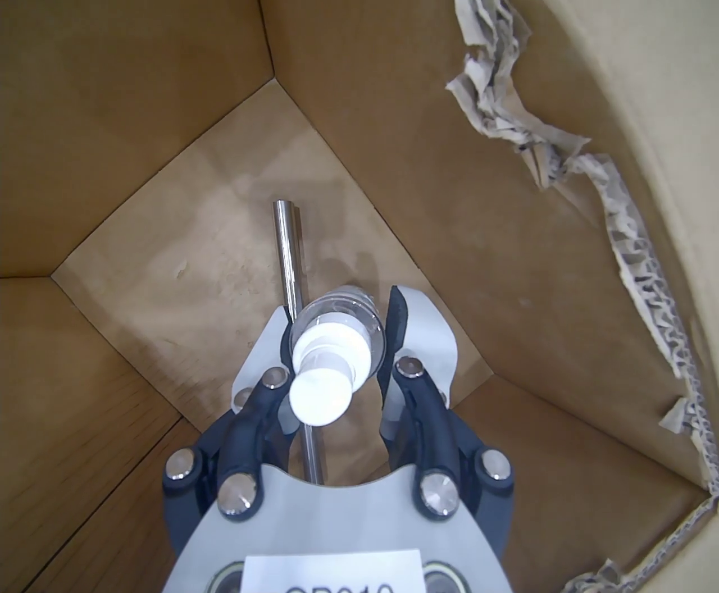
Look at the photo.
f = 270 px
Query: farther from camera: point (245, 167) than point (507, 296)? True or false?
Result: true
Query: From the camera, how far is point (519, 506)? In inches, please.
Result: 5.8
Query: From the camera, how far is point (520, 123)? In inches, please.
Result: 2.5
Query: If you stretched a string from point (302, 277) straight to point (507, 296), how long would it be? In inches, please.
Result: 5.5
Query: Between point (612, 407) and point (302, 277), which is further from where the shot was taken?
Result: point (302, 277)
Query: What's the spatial distance between point (520, 123) and point (321, 126)? In inches, please.
Result: 6.0
Query: need distance point (519, 506) to point (245, 167)
In inches, please.
Result: 10.9
